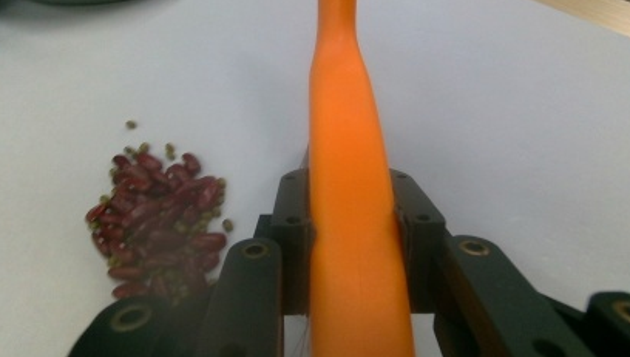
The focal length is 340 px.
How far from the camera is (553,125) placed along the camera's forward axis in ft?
0.638

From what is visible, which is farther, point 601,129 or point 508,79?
point 508,79

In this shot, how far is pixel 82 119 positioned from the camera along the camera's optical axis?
19.3cm

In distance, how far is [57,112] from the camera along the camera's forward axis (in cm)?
19.7

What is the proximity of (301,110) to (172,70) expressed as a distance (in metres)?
0.093

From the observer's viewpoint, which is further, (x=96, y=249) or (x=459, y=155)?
(x=459, y=155)

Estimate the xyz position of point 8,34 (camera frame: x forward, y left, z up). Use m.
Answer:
(0.237, 0.220, 0.103)

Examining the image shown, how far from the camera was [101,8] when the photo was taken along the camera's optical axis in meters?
0.257

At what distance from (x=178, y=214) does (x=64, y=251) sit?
5.2cm

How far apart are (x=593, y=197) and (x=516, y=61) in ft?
0.347

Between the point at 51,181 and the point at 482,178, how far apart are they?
0.728ft

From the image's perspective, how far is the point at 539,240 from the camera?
15.6 cm

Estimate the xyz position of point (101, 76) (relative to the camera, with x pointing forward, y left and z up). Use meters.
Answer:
(0.214, 0.138, 0.066)

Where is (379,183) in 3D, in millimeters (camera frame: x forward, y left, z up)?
(88, -17, -1)

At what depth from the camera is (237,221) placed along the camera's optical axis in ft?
0.521

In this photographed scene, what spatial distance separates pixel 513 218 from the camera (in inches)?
6.36

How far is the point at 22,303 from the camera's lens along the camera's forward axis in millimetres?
138

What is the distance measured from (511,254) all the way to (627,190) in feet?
0.255

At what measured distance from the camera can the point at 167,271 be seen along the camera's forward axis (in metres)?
0.142

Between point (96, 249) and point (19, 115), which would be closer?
point (96, 249)

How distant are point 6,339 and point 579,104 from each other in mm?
311

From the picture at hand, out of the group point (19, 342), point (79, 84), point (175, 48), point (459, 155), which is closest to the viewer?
point (19, 342)

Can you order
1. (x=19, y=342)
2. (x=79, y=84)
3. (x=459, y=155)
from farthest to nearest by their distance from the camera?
(x=79, y=84) → (x=459, y=155) → (x=19, y=342)
